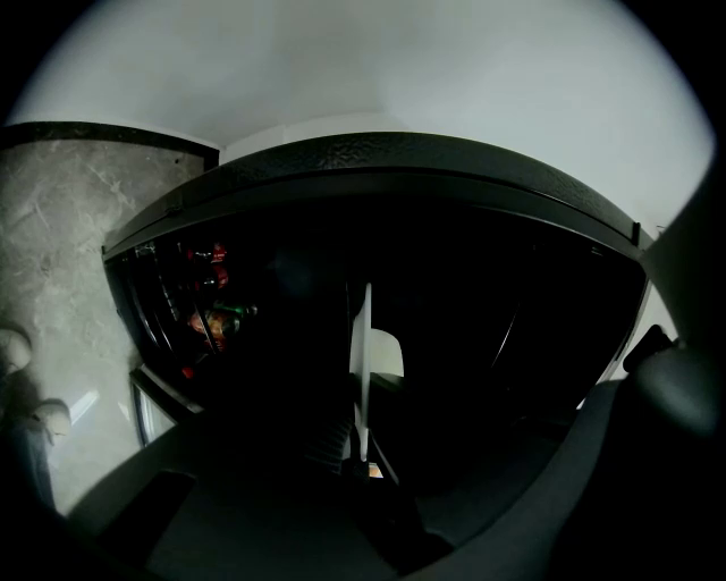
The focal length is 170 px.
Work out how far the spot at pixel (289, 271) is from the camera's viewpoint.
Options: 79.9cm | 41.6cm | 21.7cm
41.6cm

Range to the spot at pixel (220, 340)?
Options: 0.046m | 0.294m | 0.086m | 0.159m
0.294m

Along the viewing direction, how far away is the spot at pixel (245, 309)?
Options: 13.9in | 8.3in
13.9in

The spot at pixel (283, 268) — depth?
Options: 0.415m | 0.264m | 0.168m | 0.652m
0.415m

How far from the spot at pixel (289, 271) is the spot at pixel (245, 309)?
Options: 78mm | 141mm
141mm

